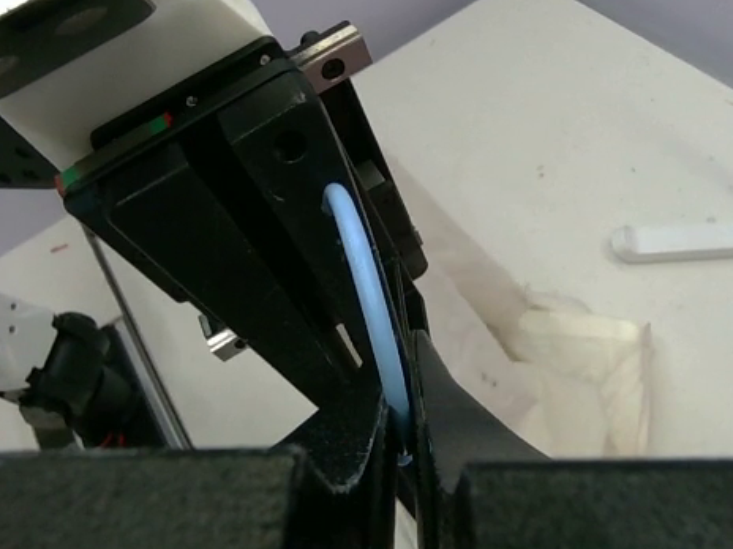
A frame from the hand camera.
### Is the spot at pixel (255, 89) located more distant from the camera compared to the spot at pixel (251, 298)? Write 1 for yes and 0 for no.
0

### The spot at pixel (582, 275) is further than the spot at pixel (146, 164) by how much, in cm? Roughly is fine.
47

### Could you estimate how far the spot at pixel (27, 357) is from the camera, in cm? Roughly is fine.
51

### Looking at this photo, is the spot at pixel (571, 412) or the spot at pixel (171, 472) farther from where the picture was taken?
spot at pixel (571, 412)

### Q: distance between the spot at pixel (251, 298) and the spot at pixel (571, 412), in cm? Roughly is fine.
44

